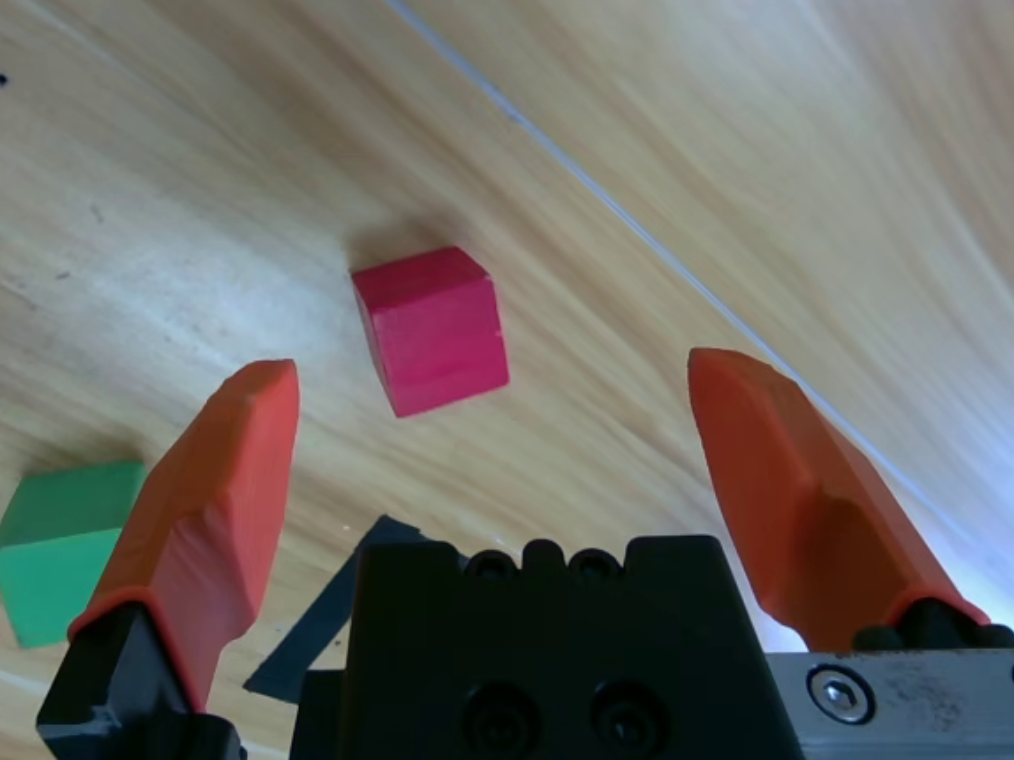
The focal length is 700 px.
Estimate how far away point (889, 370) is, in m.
0.341
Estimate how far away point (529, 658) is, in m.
0.065
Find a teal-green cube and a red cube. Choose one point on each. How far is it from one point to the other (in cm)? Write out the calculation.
Teal-green cube: at (62, 520), depth: about 21.7 cm
Red cube: at (428, 304), depth: about 21.4 cm
Difference in the image plane: about 13.4 cm
Depth difference = 21.7 - 21.4 = 0.3 cm
Straight-line distance = sqrt(difference in the image plane^2 + depth difference^2) = sqrt(13.4^2 + 0.3^2) = 13.4 cm
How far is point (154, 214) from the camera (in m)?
0.220
